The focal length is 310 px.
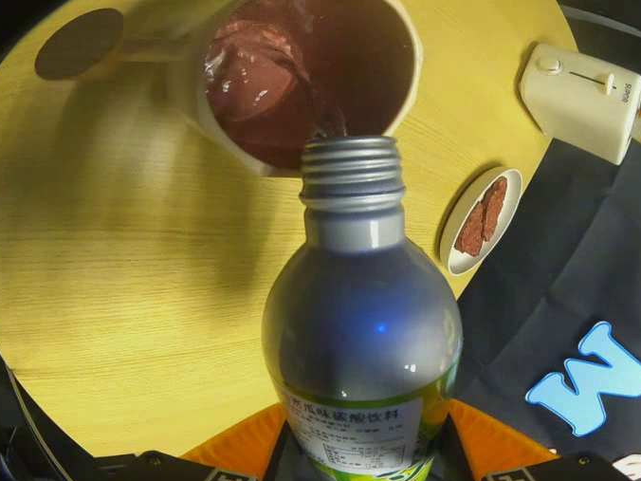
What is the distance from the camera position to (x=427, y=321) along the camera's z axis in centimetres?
7.3

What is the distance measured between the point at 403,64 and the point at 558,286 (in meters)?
0.716

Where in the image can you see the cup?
[304, 66]

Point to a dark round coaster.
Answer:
(79, 44)

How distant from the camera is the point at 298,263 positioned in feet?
0.282

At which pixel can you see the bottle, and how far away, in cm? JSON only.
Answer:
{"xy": [362, 323], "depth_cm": 7.0}

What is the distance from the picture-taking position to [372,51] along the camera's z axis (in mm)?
112

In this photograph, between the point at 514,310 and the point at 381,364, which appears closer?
the point at 381,364

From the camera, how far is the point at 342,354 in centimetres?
7.0

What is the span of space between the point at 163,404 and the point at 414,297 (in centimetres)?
32.8

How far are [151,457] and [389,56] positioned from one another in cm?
19.1

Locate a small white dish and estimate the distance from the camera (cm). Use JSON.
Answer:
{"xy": [466, 242], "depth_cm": 42.4}

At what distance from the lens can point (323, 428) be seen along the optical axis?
0.079m

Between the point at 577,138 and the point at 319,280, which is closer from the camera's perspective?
the point at 319,280

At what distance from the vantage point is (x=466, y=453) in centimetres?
7.2

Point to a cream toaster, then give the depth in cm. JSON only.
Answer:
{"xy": [582, 101], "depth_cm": 23.4}

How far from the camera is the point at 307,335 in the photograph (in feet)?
0.243

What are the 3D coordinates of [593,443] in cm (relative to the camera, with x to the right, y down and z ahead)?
(72.6, 62.2, 40.5)

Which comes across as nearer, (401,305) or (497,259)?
(401,305)

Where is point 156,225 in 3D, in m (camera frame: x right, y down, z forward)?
(-0.114, -0.015, 0.195)

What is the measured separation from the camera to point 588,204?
1.651ft

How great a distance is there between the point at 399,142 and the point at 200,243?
203 mm
